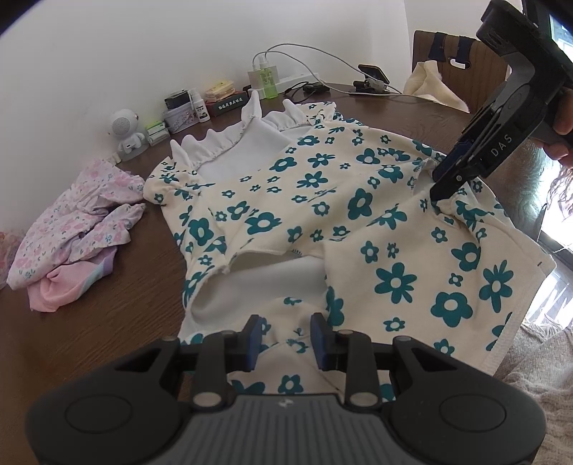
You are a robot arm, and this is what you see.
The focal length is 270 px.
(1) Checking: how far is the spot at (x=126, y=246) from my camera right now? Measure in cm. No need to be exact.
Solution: 28 centimeters.
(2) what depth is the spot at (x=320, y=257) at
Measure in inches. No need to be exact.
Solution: 7 inches.
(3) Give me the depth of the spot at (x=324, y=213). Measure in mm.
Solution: 200 millimeters.
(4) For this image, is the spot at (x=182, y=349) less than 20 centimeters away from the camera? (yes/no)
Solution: Yes.
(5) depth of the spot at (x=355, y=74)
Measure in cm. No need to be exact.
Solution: 85 centimeters.
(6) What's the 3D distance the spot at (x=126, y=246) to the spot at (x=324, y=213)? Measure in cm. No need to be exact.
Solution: 24 centimeters.
